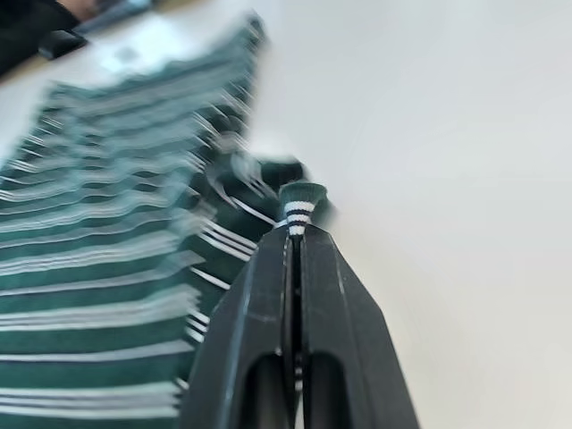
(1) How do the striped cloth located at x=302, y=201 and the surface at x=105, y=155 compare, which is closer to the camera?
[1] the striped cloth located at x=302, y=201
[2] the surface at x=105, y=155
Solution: [1] the striped cloth located at x=302, y=201
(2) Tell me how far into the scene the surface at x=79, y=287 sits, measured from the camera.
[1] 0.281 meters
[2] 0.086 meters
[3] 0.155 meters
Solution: [3] 0.155 meters
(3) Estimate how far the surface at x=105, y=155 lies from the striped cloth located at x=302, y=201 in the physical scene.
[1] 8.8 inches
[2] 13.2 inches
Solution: [1] 8.8 inches
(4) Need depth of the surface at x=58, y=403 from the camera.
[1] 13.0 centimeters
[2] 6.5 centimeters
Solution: [1] 13.0 centimeters
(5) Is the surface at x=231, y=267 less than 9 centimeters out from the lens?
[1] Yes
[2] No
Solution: [2] No
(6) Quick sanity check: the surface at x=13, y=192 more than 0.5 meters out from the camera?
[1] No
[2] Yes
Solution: [1] No
